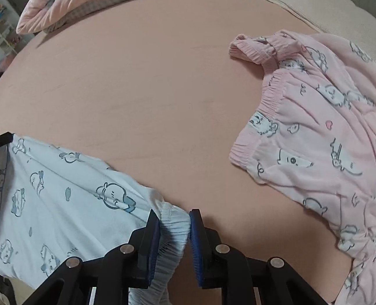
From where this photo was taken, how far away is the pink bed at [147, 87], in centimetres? Estimated at 24.6 cm.
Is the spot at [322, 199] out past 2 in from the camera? Yep
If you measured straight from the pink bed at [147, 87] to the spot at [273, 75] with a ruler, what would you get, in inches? About 7.0 in.
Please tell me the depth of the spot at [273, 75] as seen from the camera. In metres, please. 0.199 m from the camera.
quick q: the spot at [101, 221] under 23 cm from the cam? Yep
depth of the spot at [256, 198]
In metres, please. Depth: 0.161 m.
